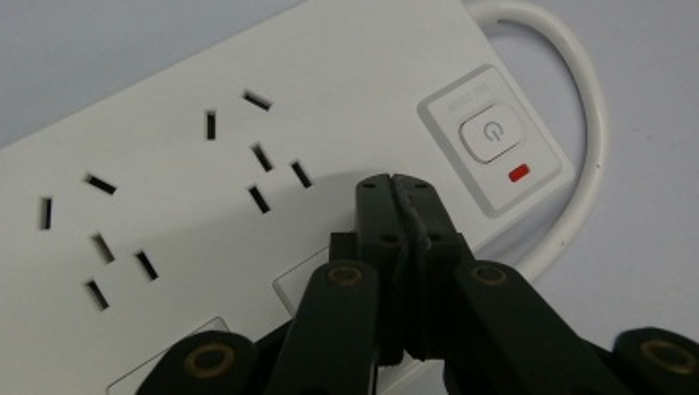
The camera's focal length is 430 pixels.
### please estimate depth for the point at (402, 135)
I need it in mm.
~118 millimeters

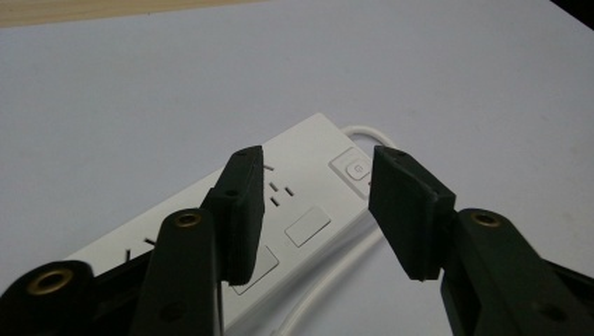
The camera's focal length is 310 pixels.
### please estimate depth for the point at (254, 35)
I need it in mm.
~336 millimeters

